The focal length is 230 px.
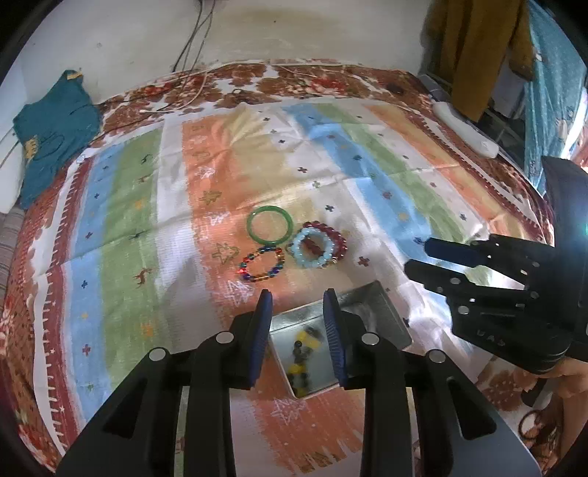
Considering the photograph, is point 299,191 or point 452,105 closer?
point 299,191

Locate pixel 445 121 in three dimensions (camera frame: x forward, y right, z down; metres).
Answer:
(0.800, 0.707, -0.579)

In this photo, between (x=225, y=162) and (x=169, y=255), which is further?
(x=225, y=162)

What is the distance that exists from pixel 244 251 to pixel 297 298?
0.10 meters

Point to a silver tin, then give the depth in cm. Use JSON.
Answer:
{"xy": [382, 312], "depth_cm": 24.9}

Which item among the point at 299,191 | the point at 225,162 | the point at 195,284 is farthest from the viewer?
the point at 225,162

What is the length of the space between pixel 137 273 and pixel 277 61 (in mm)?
987

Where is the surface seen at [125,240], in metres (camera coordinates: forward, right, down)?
(0.298, -0.291, -0.002)

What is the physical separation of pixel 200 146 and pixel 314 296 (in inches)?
16.55

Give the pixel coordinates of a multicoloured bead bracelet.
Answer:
[262, 264]

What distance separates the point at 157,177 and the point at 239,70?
64.5 centimetres

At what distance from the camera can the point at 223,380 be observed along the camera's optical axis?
62 mm

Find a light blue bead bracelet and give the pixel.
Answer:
(311, 250)

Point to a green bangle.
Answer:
(270, 230)

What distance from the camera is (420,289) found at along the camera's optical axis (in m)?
0.31

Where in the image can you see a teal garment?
(52, 132)

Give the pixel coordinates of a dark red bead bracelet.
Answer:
[336, 240]

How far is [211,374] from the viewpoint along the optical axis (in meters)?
0.06

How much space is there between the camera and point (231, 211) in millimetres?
361

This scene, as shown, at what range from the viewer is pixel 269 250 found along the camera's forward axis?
0.34 metres

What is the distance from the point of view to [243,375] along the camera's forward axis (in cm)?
6.6

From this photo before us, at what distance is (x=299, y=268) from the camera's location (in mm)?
326

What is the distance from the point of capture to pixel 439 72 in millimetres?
831
